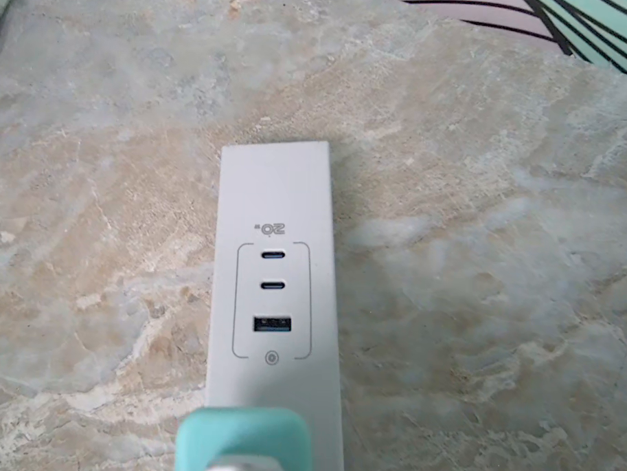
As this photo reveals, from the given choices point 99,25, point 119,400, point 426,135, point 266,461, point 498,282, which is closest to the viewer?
point 266,461

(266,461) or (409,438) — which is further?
(409,438)

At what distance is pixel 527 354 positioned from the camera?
0.187 metres

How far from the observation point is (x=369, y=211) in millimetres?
212

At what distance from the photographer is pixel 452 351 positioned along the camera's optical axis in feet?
0.609

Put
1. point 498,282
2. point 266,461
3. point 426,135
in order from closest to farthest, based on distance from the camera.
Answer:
point 266,461 → point 498,282 → point 426,135

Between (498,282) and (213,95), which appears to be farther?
(213,95)

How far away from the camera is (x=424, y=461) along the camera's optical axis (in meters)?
0.166

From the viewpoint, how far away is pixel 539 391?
0.181 meters

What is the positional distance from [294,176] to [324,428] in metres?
0.086

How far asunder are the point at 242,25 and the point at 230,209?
133 mm

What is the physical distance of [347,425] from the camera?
16.9 centimetres

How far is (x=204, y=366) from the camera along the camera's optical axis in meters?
0.176

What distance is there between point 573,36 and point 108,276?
25.9 cm

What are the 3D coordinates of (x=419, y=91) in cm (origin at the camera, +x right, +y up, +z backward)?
(4.8, 6.4, -24.4)

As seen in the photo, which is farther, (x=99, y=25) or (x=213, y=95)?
(x=99, y=25)

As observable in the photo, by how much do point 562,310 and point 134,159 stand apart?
0.632ft

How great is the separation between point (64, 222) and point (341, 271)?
128mm

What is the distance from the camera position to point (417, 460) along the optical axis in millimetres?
166

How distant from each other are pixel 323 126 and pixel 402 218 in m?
0.058

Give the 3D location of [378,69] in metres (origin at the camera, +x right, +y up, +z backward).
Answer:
(0.030, 0.077, -0.250)

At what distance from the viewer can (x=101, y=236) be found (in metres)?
0.198

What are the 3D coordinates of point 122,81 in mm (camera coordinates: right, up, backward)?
(-103, 77, -239)
